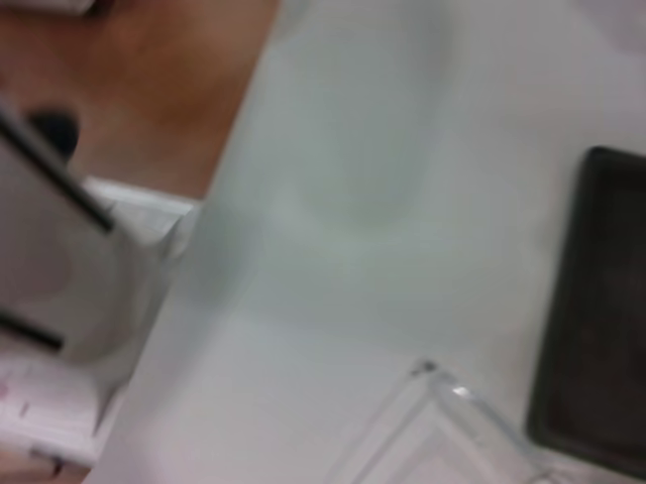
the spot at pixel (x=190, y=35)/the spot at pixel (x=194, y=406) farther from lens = spot at pixel (x=190, y=35)
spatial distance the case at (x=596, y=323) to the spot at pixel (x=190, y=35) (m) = 1.271
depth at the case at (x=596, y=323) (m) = 0.299
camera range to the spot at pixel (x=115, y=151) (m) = 1.282
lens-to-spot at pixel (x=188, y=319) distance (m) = 0.309
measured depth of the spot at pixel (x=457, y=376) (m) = 0.295
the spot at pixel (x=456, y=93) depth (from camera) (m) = 0.345
